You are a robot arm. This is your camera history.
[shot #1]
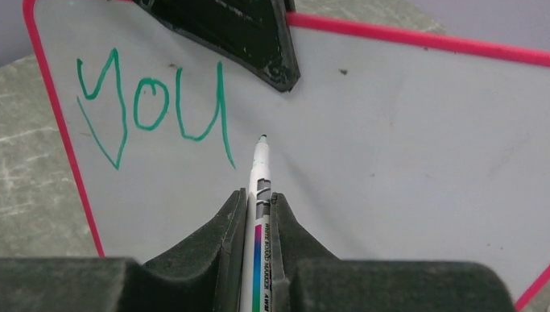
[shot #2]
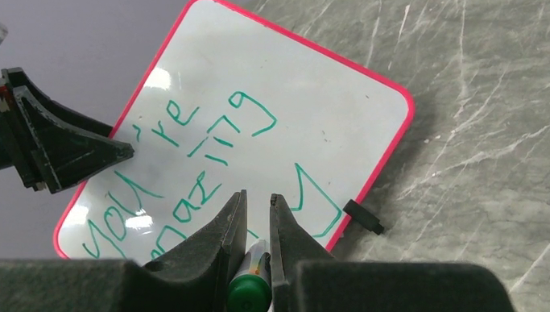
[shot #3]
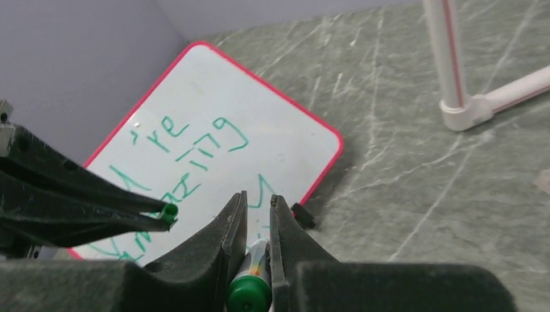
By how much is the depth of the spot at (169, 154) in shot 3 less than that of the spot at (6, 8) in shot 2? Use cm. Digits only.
11.6

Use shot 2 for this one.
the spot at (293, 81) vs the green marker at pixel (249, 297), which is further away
spot at (293, 81)

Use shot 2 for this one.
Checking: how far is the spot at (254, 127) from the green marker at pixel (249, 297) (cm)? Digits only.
28.6

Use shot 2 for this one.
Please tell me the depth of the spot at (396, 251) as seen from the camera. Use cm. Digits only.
30.1

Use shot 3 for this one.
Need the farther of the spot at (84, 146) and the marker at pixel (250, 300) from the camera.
spot at (84, 146)

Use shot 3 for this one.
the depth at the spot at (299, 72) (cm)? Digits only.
65.6

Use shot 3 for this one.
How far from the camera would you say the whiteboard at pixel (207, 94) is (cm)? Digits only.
50.7

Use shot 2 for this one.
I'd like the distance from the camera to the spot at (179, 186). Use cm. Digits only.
37.8

